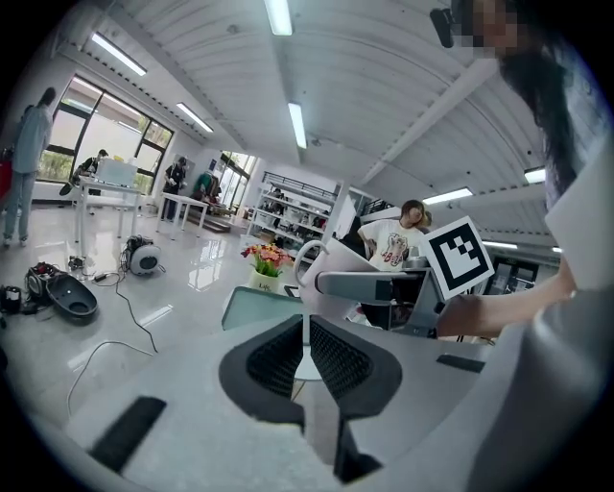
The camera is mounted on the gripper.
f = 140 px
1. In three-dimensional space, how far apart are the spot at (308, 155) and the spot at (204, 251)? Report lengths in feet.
11.1
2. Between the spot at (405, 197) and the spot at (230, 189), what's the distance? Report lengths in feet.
19.3
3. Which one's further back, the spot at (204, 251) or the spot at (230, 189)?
spot at (230, 189)
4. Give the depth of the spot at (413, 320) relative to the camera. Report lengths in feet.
0.4
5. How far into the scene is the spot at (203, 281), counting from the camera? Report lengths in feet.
4.9
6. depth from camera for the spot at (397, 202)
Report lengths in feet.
12.7
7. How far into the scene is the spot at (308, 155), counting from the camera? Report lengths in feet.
11.7
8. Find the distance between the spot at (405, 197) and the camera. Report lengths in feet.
12.0
